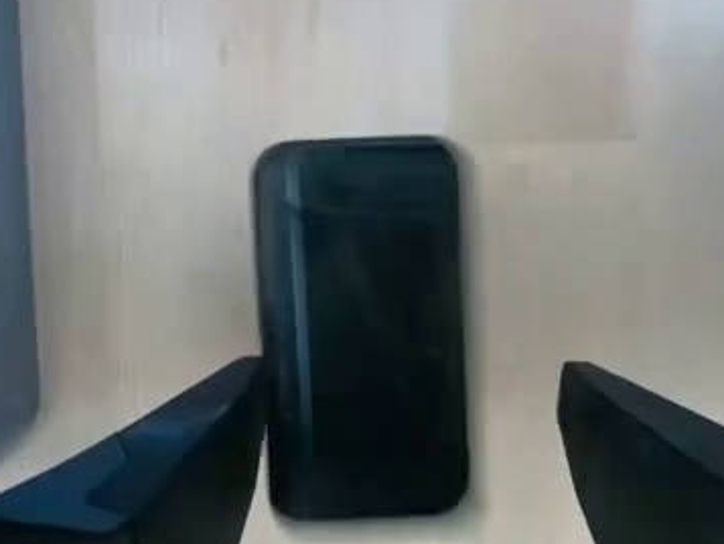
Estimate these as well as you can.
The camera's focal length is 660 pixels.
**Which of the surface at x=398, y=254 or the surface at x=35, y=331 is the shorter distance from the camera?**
surface at x=398, y=254

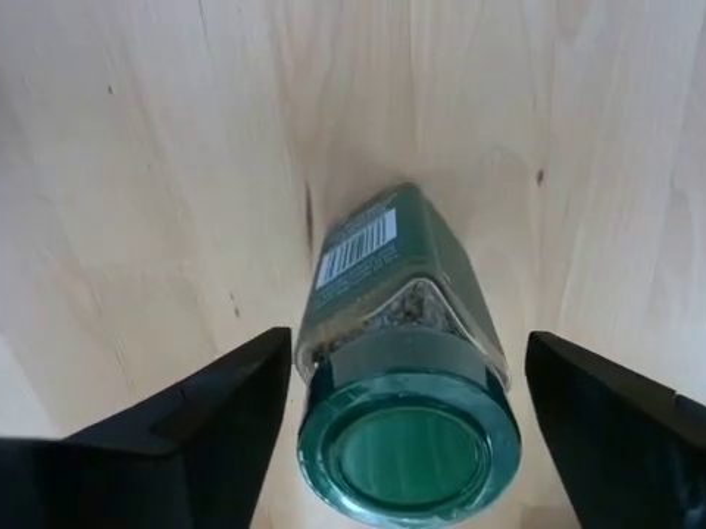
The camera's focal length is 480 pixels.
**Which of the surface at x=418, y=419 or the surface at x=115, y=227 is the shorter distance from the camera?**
surface at x=418, y=419

